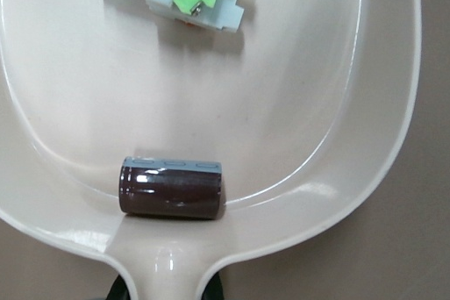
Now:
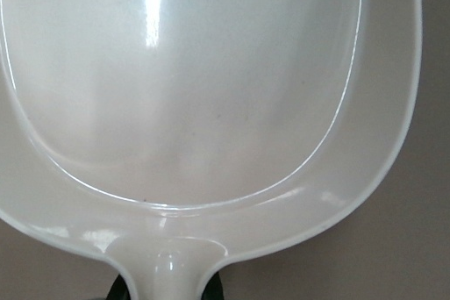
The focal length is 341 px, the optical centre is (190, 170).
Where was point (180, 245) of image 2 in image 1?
moved
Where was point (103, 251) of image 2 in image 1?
moved
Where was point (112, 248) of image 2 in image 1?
moved
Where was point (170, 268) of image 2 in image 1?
moved
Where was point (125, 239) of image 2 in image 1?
moved
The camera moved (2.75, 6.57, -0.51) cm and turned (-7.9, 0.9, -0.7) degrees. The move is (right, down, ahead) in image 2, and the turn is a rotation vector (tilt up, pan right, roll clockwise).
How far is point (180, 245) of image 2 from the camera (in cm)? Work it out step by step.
Same point in image 1: it moved, so can't triangulate
Depth ≈ 16.0 cm
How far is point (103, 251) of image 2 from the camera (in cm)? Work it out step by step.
Same point in image 1: it moved, so can't triangulate
Depth ≈ 15.0 cm
